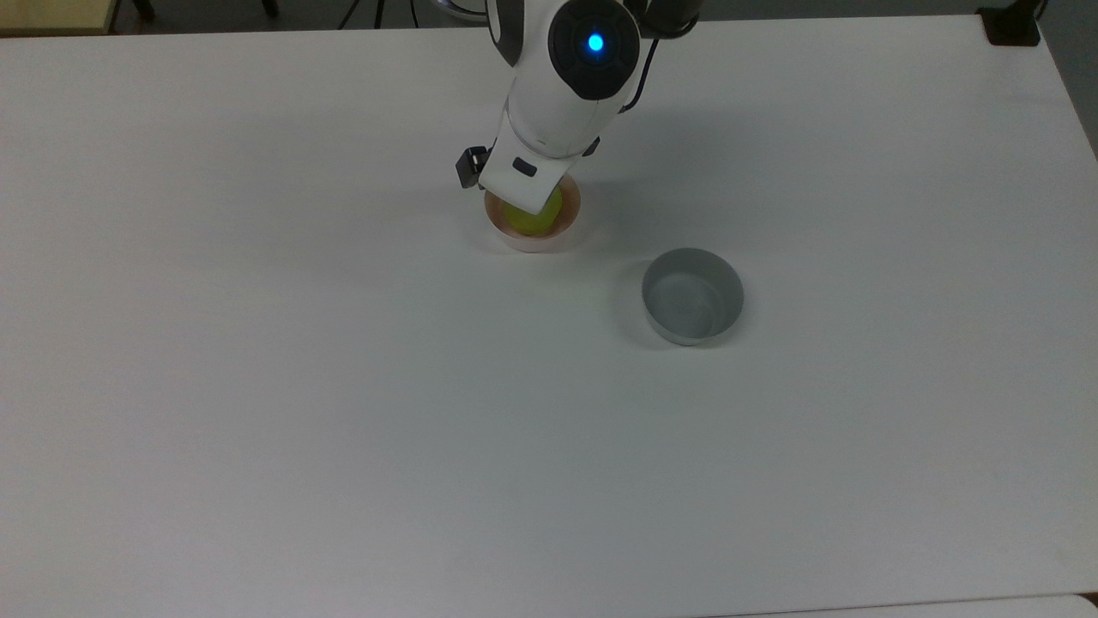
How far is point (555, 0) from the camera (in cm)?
54.8
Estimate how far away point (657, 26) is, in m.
0.63
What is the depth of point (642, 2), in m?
0.60
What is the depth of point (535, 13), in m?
0.56
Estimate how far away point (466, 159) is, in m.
0.79
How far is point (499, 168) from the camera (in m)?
0.68
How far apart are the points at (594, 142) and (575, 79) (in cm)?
25.6
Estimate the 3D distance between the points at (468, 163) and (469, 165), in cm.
0.4
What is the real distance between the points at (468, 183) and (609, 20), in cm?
30.9
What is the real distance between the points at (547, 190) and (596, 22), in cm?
17.4
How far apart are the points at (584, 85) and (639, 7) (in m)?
0.11
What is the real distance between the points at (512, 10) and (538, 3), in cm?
2.9
